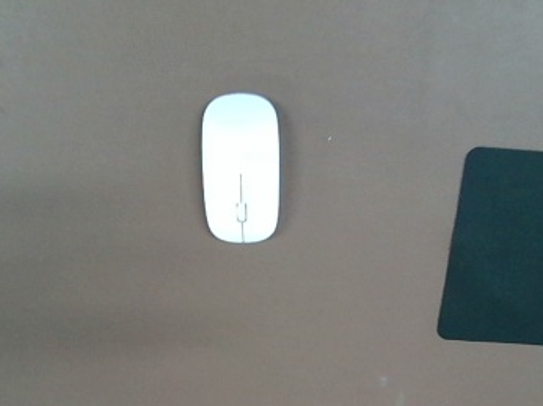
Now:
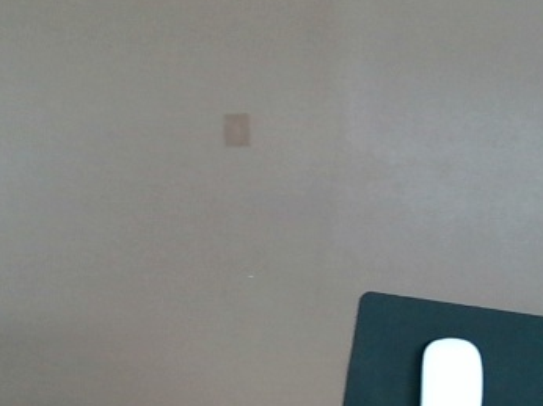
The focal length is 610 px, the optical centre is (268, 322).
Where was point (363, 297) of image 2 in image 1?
[470, 154]
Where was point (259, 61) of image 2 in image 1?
out of view
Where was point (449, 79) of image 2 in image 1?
out of view
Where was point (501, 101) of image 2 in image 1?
out of view
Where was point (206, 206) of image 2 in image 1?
[269, 50]
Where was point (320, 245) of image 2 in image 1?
[416, 90]
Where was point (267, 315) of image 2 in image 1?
[352, 186]
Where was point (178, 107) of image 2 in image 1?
out of view
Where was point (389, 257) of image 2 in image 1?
[504, 100]
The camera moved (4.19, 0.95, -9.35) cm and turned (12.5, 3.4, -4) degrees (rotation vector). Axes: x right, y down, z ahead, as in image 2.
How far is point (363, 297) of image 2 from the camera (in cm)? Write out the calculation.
Match in image 1: (470, 154)
Lens distortion: small
With the camera's turn undone = (470, 154) rotated by (-12.5, -3.4, 4) degrees = (431, 305)
Parallax in x = 431 − 363 = 68 px
Pixels from centre = 431 − 268 = 163 px
Depth = (focal length × move right − pixels from centre × move ahead) ÷ parallax = (610 × 4.19 − 163 × (-9.35)) ÷ 68 = (2555.9 − (-1524.05)) ÷ 68 = 4079.95 ÷ 68 = 60.0 cm
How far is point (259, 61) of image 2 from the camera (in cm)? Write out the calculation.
Match in image 1: out of view, so can't triangulate
Depth by eye ≈ 55.5 cm
